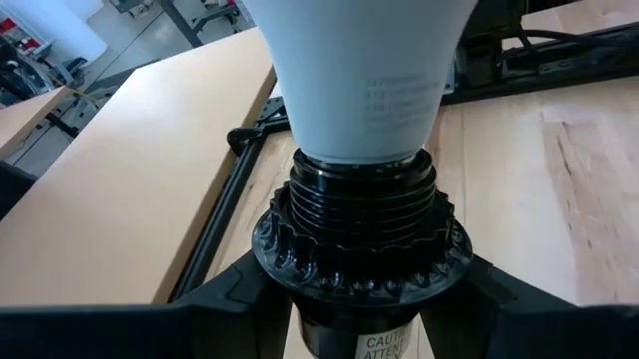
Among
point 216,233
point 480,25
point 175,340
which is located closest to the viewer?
point 175,340

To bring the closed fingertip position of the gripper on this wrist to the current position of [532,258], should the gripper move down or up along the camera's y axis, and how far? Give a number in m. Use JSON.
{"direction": "down", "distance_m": 0.053}

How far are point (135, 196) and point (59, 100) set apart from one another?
3.304ft

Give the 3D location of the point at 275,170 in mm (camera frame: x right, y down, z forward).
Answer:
(-78, -20, 537)

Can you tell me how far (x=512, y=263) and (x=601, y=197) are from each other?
0.357 ft

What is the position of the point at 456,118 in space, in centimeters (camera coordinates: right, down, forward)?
(18.6, -8.9, 44.6)

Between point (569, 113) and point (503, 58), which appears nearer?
point (569, 113)

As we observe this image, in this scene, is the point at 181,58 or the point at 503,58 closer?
the point at 503,58

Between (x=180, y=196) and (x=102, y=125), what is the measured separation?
0.646 m

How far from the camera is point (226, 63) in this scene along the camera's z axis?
35.22 inches

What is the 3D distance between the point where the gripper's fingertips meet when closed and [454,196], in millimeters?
303

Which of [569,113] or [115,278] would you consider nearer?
[569,113]

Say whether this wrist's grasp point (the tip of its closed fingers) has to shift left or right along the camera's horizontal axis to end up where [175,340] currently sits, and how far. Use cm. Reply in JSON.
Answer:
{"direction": "left", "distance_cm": 2.7}

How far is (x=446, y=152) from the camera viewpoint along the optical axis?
41.9 cm

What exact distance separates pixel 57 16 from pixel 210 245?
4.474 m

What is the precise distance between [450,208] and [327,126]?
0.039 metres

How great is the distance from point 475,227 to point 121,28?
5306 mm

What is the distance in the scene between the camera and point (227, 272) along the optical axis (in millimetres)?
71

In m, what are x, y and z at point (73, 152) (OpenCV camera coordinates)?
(-0.761, -0.092, 0.978)

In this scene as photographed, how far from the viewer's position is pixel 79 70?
339.6 cm

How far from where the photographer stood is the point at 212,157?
627mm

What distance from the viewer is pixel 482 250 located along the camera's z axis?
1.071 feet

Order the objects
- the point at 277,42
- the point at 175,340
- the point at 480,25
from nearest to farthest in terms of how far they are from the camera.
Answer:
the point at 175,340
the point at 277,42
the point at 480,25

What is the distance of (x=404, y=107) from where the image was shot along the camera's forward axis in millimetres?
62

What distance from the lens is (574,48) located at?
0.397 m

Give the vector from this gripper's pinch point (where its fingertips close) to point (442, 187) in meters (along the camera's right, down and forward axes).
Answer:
(0.135, -0.012, 0.280)

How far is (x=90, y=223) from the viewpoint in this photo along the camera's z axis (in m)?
0.671
